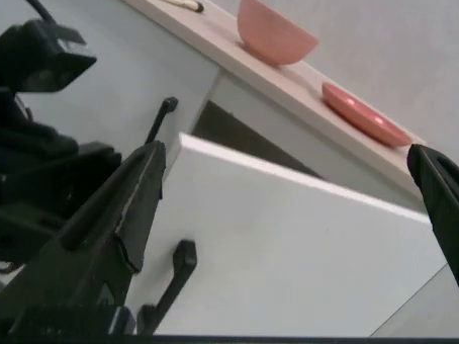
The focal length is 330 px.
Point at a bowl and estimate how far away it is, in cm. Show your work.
Location: (276, 30)
Edge pixels: (237, 16), (303, 58)
Size in the image = sqrt((303 - 237)^2 + (58 - 16)^2) = 78 px
Real size ≈ 12.5 cm
Depth = focal length * real size / size in the image = 330 * 12.5 / 78 = 52.9 cm
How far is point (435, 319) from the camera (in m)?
1.04
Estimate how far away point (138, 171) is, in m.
0.10
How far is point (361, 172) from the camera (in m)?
0.42
